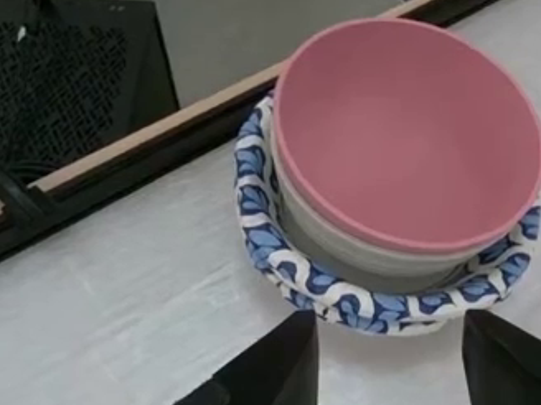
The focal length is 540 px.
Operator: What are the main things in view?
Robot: pink bowl, blue-and-white patterned holder, pale tabletop, black perforated panel, black gripper fingers
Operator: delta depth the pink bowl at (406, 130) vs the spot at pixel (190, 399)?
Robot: 244mm more distance.
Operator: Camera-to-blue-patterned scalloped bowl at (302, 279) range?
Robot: Maybe 271mm.
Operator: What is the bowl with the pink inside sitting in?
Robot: It is sitting in a blue-and-white patterned holder.
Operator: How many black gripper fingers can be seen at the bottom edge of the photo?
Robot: Two black gripper fingers can be seen.
